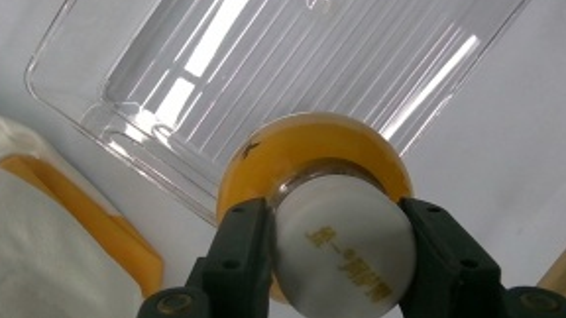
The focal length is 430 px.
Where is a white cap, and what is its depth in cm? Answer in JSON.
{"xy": [342, 265], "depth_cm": 9.0}
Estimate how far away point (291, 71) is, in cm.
25.8
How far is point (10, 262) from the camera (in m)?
0.173
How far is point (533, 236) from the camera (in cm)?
29.3
